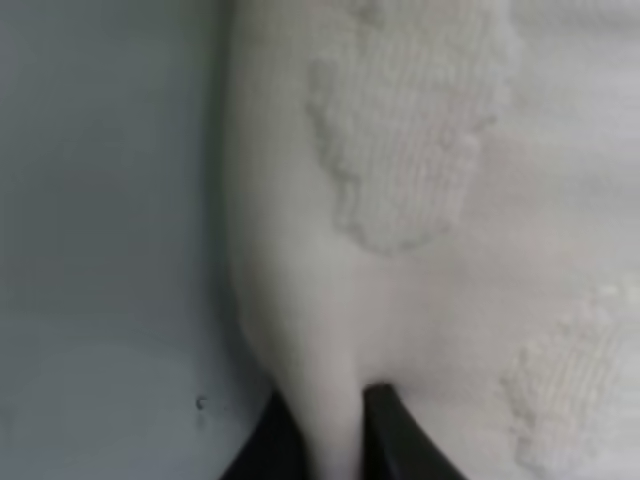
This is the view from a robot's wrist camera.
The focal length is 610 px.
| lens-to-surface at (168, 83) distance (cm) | 10 |
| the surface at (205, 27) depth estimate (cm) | 9 |
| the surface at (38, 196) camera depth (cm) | 10 |
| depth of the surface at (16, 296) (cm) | 11 |
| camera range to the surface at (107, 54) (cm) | 10 |
